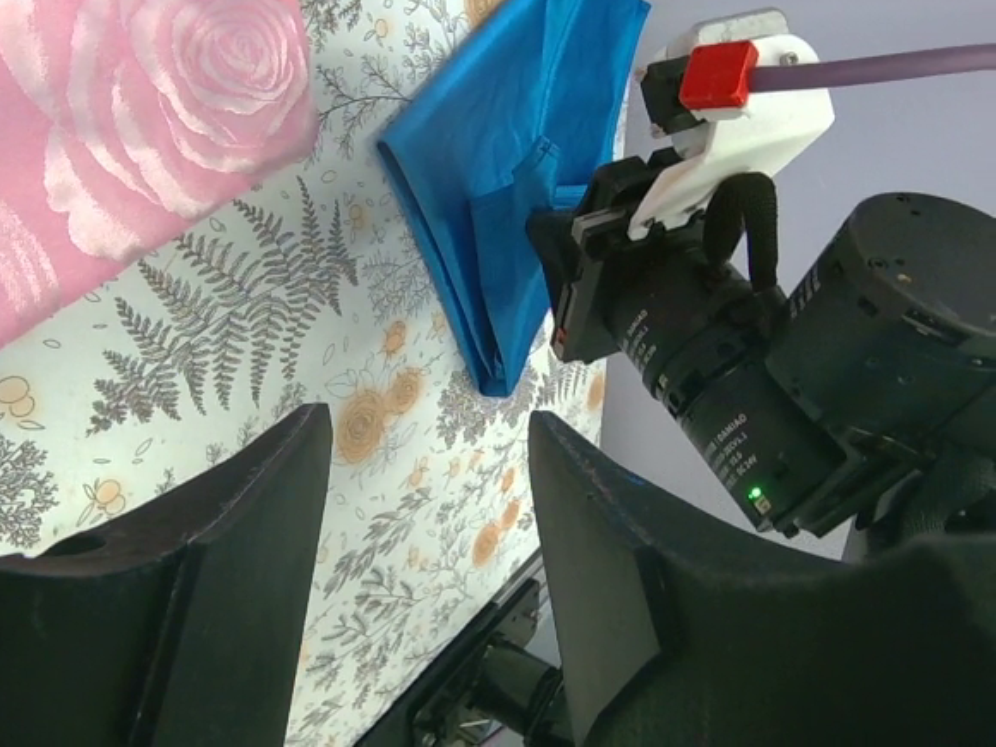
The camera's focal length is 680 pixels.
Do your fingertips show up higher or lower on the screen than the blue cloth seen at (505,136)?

Lower

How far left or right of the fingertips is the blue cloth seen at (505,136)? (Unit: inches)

Right by 1.9 in

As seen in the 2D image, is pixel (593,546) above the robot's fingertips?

No

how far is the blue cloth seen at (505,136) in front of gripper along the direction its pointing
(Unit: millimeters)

313 mm

